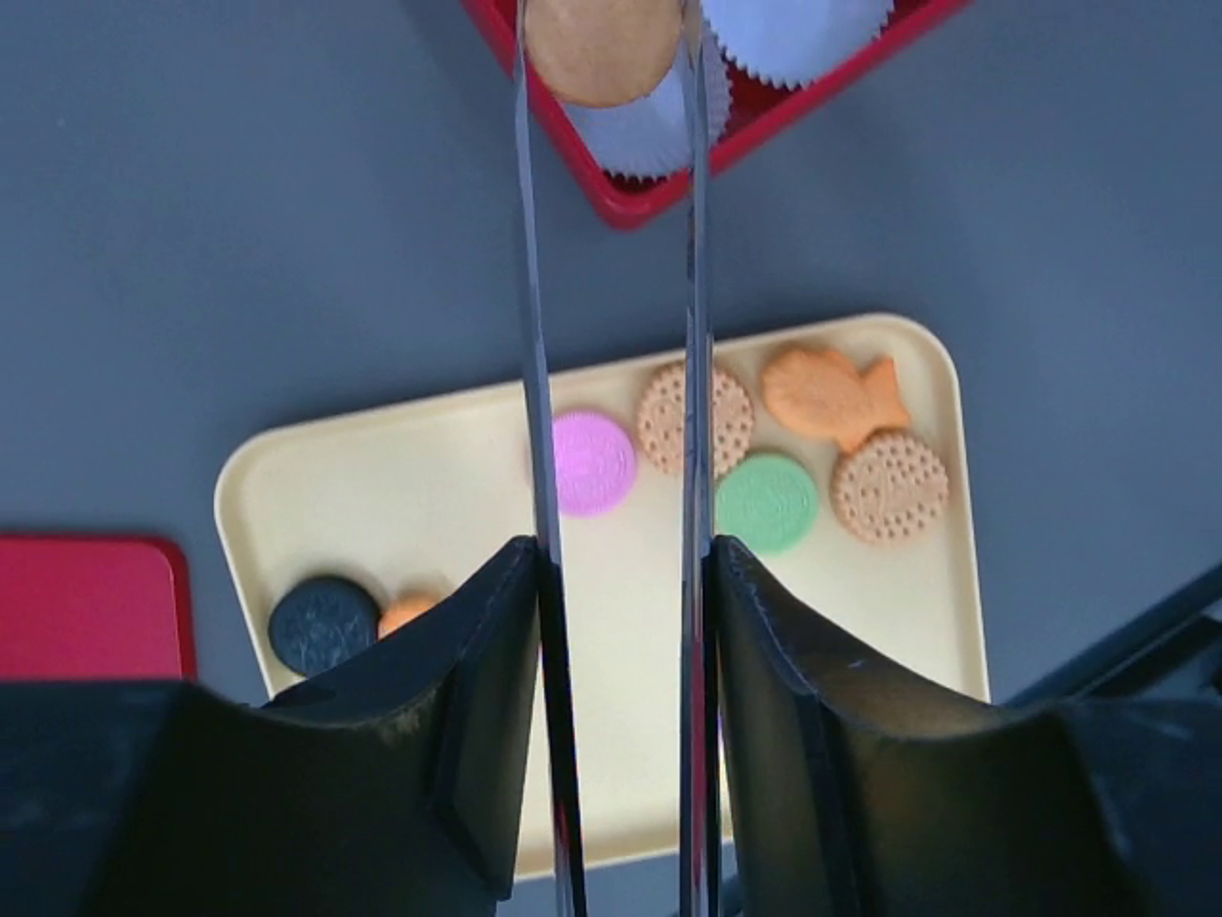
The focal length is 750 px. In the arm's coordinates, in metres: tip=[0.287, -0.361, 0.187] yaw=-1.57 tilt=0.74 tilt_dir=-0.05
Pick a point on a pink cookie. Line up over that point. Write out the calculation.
Pink cookie: pixel (596, 457)
Where the gripper would land: (614, 453)
Error right in the picture: about -0.007 m
Error up in the picture: about -0.002 m
Picture right, in the arm's axes = (cos(yaw), sin(yaw)) = (cos(-1.57), sin(-1.57)) = (0.001, -1.000)
Picture up, in the arm's axes = (-sin(yaw), cos(yaw)) = (1.000, 0.001)
Move = error right * picture right + error up * picture up = -0.007 * (0.001, -1.000) + (-0.002) * (1.000, 0.001) = (-0.002, 0.007) m
Goal = tip + move = (0.287, -0.361) + (-0.002, 0.007) = (0.285, -0.354) m
Distance to move = sqrt((-0.002)^2 + 0.007^2) = 0.007 m
Already lined up (within 0.02 m)? 0.007 < 0.02, so yes
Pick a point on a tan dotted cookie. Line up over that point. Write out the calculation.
Tan dotted cookie: pixel (892, 486)
Where the gripper would land: (614, 453)
Error right in the picture: about 0.116 m
Error up in the picture: about -0.015 m
Picture right, in the arm's axes = (cos(yaw), sin(yaw)) = (cos(-1.57), sin(-1.57)) = (0.001, -1.000)
Picture up, in the arm's axes = (-sin(yaw), cos(yaw)) = (1.000, 0.001)
Move = error right * picture right + error up * picture up = 0.116 * (0.001, -1.000) + (-0.015) * (1.000, 0.001) = (-0.015, -0.116) m
Goal = tip + move = (0.287, -0.361) + (-0.015, -0.116) = (0.272, -0.477) m
Distance to move = sqrt((-0.015)^2 + (-0.116)^2) = 0.117 m
Already lined up (within 0.02 m)? 0.117 >= 0.02, so no
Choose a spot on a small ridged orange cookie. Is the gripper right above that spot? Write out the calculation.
Small ridged orange cookie: pixel (600, 52)
Where the gripper would land: (614, 453)
Error right in the picture: about -0.004 m
Error up in the picture: about 0.099 m
Picture right, in the arm's axes = (cos(yaw), sin(yaw)) = (cos(-1.57), sin(-1.57)) = (0.001, -1.000)
Picture up, in the arm's axes = (-sin(yaw), cos(yaw)) = (1.000, 0.001)
Move = error right * picture right + error up * picture up = -0.004 * (0.001, -1.000) + 0.099 * (1.000, 0.001) = (0.099, 0.004) m
Goal = tip + move = (0.287, -0.361) + (0.099, 0.004) = (0.386, -0.357) m
Distance to move = sqrt(0.099^2 + 0.004^2) = 0.099 m
Lined up (within 0.02 m)? 0.099 >= 0.02, so no
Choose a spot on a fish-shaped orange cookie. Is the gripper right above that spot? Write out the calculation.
Fish-shaped orange cookie: pixel (816, 392)
Where the gripper would land: (614, 453)
Error right in the picture: about 0.080 m
Error up in the picture: about 0.024 m
Picture right, in the arm's axes = (cos(yaw), sin(yaw)) = (cos(-1.57), sin(-1.57)) = (0.001, -1.000)
Picture up, in the arm's axes = (-sin(yaw), cos(yaw)) = (1.000, 0.001)
Move = error right * picture right + error up * picture up = 0.080 * (0.001, -1.000) + 0.024 * (1.000, 0.001) = (0.024, -0.080) m
Goal = tip + move = (0.287, -0.361) + (0.024, -0.080) = (0.311, -0.441) m
Distance to move = sqrt(0.024^2 + (-0.080)^2) = 0.084 m
Lined up (within 0.02 m)? 0.084 >= 0.02, so no
